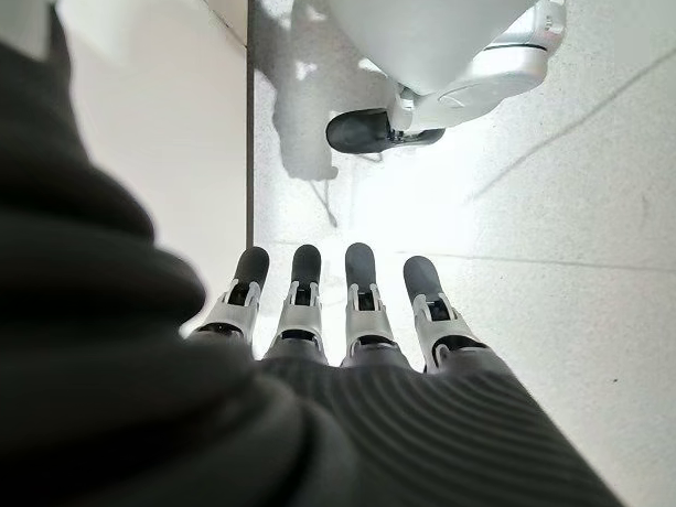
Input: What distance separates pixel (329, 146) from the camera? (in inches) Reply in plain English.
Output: The camera is 21.0 inches from pixel (329, 146).
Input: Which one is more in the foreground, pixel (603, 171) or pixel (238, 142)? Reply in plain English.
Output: Pixel (238, 142), it seems.
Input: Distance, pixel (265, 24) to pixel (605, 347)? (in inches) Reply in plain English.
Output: About 28.5 inches apart.
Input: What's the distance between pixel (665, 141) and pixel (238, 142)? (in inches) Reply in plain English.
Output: About 23.2 inches, straight-line.
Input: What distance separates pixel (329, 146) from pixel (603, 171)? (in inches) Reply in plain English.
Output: It comes to 15.8 inches.
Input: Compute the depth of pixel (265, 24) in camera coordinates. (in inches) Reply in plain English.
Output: The depth is 19.7 inches.
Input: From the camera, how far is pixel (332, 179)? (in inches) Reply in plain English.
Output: It's roughly 21.3 inches from the lens.
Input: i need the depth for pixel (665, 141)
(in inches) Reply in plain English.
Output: Its depth is about 19.3 inches.
